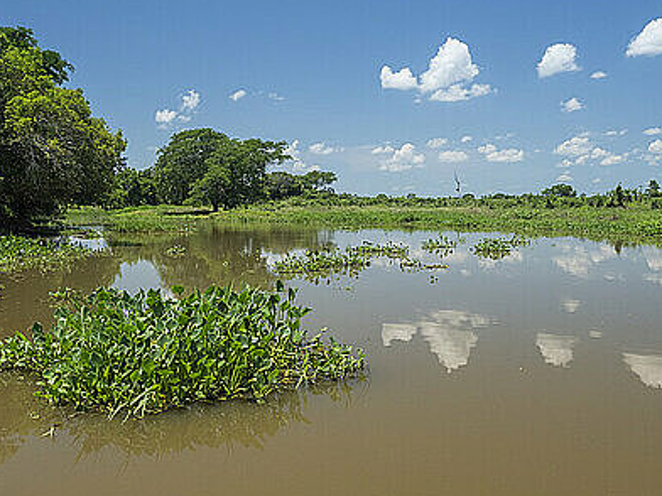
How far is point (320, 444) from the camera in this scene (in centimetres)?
524

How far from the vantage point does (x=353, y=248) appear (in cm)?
2356

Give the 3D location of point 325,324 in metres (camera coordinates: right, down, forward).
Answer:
(-0.11, 1.45, 9.95)

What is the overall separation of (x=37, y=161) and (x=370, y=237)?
1808 cm

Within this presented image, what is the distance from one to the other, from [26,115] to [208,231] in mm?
15316

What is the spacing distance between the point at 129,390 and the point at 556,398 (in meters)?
4.95

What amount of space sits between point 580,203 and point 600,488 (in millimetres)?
59235

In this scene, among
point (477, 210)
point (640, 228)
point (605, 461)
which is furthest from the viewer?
point (477, 210)

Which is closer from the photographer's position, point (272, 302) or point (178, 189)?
point (272, 302)

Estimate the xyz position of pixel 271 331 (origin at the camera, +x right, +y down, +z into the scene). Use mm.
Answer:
(-802, 1123, 7088)

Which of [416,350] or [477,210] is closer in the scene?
[416,350]

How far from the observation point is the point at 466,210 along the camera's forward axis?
194ft

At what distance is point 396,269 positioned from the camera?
1745 centimetres

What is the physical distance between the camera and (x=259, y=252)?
75.6 ft

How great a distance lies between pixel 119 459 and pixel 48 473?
582 mm

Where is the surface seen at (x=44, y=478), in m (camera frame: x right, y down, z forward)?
(-2.47, 1.99, 4.55)

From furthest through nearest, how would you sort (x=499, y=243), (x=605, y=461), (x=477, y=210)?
(x=477, y=210) → (x=499, y=243) → (x=605, y=461)

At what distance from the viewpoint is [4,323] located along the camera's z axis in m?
9.70

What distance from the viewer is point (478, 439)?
5382 mm

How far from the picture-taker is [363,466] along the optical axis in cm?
484

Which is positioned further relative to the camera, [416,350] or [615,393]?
[416,350]

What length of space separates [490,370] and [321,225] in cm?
3835

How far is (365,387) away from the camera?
6.76 meters
